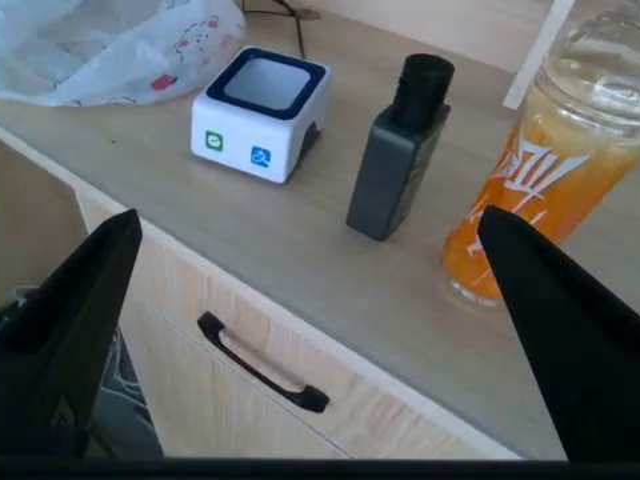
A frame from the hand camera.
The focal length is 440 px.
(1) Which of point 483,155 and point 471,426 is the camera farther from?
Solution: Point 483,155
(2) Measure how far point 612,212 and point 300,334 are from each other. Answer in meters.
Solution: 0.326 m
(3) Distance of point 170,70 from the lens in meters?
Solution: 0.466 m
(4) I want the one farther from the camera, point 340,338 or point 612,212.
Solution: Point 612,212
